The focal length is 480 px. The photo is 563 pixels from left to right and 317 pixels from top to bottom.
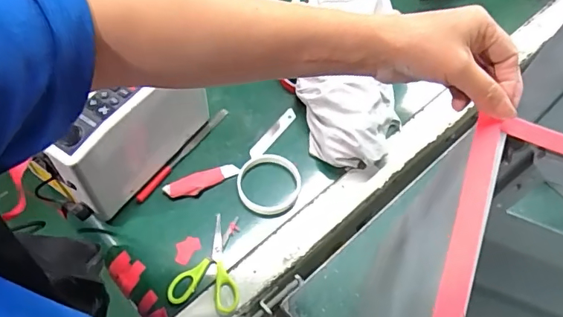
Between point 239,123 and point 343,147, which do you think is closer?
point 343,147

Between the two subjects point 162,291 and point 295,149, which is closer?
point 162,291

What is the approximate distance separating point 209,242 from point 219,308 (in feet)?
0.29

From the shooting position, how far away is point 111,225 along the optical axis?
60.4 centimetres

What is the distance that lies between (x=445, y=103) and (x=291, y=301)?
1.213ft

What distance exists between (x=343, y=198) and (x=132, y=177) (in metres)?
0.28

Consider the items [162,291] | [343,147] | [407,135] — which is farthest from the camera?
[407,135]

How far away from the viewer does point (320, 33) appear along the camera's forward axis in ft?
1.03

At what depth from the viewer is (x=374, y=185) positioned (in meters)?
0.64

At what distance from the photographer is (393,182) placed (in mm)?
666

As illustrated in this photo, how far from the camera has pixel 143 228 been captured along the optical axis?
0.60 metres

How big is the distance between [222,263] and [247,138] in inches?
7.63

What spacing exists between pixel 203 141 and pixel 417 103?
323 mm

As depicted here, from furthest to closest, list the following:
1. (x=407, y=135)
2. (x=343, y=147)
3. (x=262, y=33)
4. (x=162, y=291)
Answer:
(x=407, y=135)
(x=343, y=147)
(x=162, y=291)
(x=262, y=33)

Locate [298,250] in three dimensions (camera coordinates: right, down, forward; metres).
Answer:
(0.022, 0.116, 0.595)

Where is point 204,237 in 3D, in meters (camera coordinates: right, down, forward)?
(-0.097, 0.100, 0.601)

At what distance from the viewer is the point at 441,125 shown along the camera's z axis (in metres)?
0.70

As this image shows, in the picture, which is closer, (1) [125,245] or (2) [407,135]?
(1) [125,245]

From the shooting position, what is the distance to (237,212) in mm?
622

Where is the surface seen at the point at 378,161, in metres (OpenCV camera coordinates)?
(0.132, 0.004, 0.641)

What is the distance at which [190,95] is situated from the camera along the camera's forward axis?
622 mm

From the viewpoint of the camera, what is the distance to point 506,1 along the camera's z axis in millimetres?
906

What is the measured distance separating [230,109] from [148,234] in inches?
8.77
